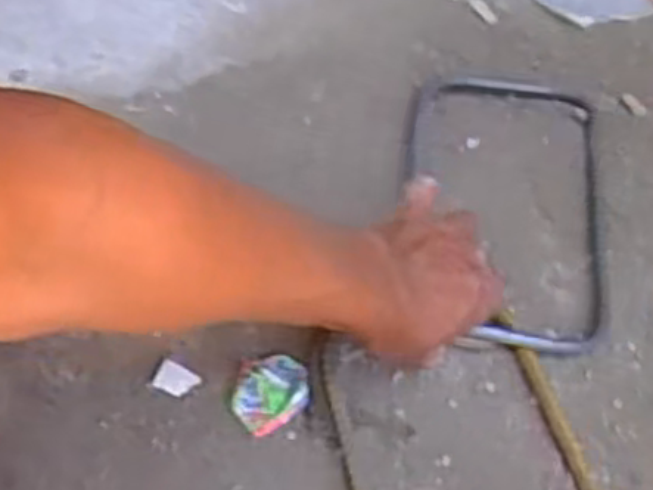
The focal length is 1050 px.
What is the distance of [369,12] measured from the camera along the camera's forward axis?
2.895ft

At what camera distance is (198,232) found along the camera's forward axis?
0.37 metres

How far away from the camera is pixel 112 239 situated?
0.35m

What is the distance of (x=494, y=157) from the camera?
31.76 inches

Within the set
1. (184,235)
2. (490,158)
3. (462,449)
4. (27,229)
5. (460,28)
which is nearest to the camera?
(27,229)

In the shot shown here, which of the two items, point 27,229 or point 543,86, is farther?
point 543,86

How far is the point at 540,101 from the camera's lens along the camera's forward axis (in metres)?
0.83

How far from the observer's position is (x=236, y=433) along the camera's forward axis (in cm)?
67.0

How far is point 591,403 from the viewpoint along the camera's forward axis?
0.68 meters

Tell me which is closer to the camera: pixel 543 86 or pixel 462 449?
pixel 462 449

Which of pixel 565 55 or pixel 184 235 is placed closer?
pixel 184 235

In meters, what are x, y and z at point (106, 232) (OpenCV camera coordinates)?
(-0.071, -0.004, 0.344)

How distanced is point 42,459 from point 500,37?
0.50 meters

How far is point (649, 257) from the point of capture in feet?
2.44

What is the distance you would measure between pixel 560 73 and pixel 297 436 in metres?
0.39

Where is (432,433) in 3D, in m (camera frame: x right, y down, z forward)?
(0.067, 0.118, 0.669)

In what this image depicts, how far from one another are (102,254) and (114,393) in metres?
0.36

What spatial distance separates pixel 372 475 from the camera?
0.65m

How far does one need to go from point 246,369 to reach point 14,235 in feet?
1.31

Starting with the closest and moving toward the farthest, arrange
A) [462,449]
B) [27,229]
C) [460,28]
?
[27,229] → [462,449] → [460,28]

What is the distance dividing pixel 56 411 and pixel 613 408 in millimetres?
355

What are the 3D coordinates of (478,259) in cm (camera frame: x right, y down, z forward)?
(8.9, 0.8, 61.4)

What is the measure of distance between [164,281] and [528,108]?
1.705 feet
